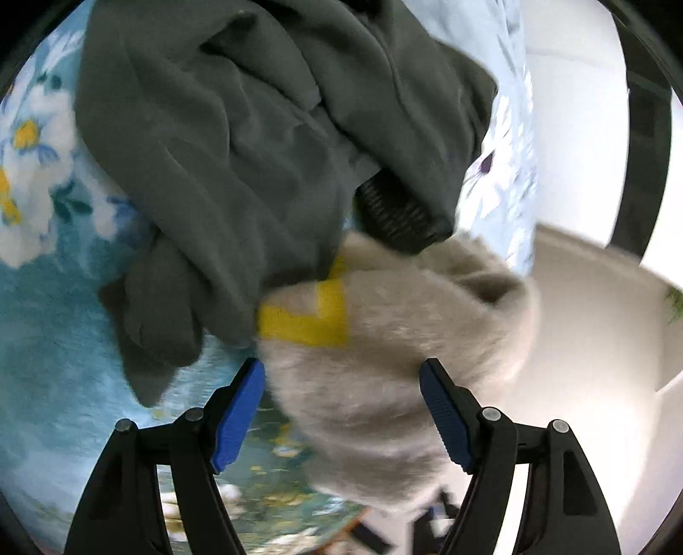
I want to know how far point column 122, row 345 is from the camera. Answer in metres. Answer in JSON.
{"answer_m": 0.110}
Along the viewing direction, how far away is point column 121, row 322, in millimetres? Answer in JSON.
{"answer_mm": 109}
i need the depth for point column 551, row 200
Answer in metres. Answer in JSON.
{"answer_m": 1.065}
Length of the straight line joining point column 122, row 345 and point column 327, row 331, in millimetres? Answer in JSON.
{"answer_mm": 121}
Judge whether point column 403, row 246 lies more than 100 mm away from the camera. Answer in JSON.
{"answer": true}
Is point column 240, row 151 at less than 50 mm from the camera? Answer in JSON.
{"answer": false}
